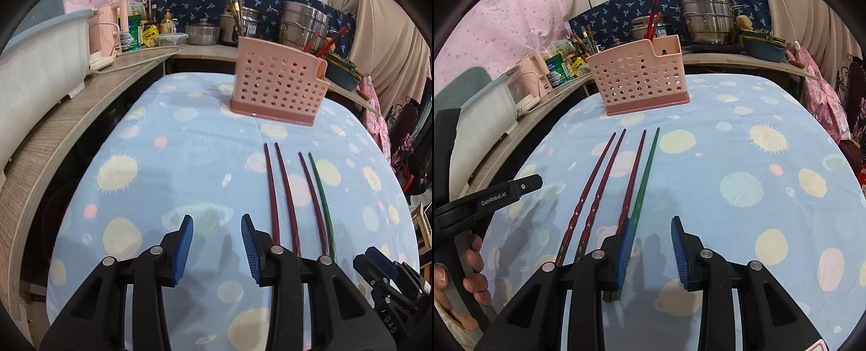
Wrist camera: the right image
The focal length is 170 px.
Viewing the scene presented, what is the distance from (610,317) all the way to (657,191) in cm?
13.6

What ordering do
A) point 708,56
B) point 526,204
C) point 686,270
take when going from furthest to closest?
point 708,56, point 526,204, point 686,270

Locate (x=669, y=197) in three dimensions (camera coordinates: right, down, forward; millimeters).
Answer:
(19, 16, 173)

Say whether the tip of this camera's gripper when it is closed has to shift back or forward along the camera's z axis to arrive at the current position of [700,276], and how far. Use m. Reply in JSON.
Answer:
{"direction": "back", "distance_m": 0.063}

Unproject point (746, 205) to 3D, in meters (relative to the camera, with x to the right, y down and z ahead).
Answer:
(0.093, 0.024, 0.144)

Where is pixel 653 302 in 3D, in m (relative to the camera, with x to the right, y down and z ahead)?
(0.002, 0.097, 0.109)

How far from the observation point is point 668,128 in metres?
0.25

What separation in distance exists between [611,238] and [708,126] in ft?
0.71

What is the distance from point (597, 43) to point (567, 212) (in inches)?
52.89

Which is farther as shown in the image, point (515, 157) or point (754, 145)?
point (515, 157)

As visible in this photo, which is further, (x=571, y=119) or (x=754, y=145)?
(x=571, y=119)

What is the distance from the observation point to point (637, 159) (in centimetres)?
22.1

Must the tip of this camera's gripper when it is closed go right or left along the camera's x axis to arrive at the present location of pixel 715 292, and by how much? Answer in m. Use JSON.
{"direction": "right", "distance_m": 0.024}

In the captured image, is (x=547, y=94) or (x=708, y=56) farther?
(x=547, y=94)

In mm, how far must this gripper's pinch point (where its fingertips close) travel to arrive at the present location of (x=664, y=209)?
39

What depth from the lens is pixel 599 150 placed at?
26.0 centimetres

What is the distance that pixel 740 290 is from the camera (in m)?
0.06

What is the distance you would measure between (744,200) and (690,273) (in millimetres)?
112

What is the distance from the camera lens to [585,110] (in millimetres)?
416

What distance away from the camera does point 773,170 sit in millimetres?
158

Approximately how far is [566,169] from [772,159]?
304mm

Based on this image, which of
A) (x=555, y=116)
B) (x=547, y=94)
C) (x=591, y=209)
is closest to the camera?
(x=591, y=209)

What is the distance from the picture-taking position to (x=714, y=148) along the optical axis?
0.20 meters

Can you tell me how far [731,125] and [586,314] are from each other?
0.27m

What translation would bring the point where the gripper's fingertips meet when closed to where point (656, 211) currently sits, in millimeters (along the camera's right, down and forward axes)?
(4, -7, 37)

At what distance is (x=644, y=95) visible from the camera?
0.30m

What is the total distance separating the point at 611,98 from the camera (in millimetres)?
315
